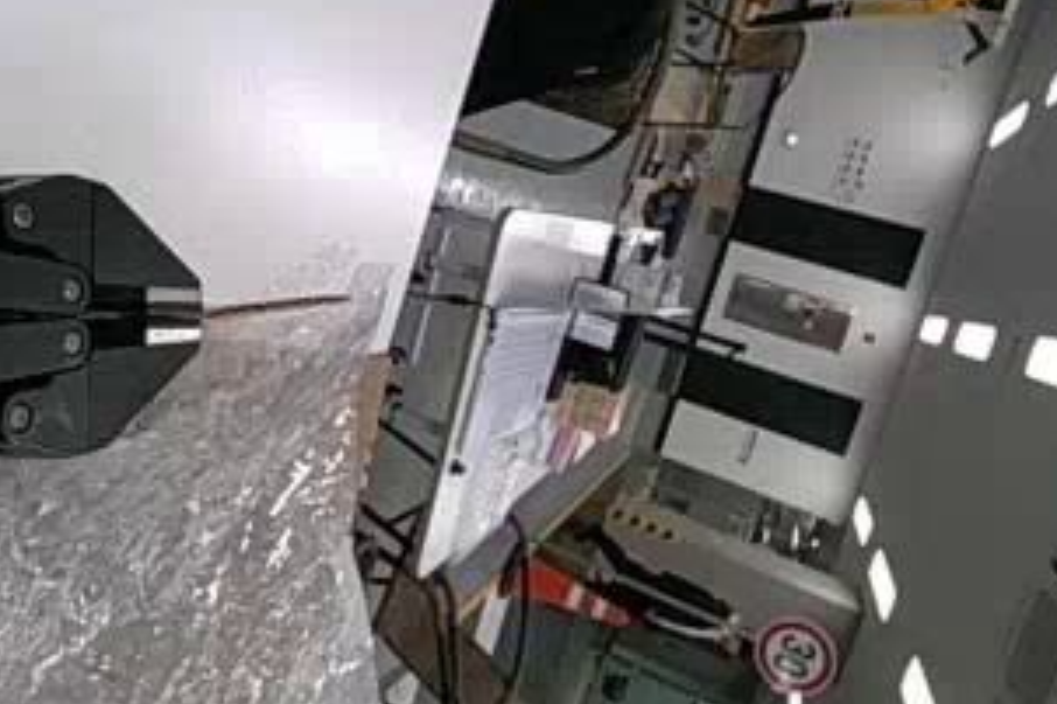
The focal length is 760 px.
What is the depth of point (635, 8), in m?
1.137
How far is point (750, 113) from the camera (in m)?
9.057
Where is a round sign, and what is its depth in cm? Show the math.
Location: (796, 642)
Edge pixels: (757, 658), (834, 658)
Span in the image = 834 - 757 = 77 px
Real span: about 43.6 cm
Depth = focal length * real span / span in the image = 760 * 43.6 / 77 = 430.3 cm
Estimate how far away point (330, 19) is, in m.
0.436
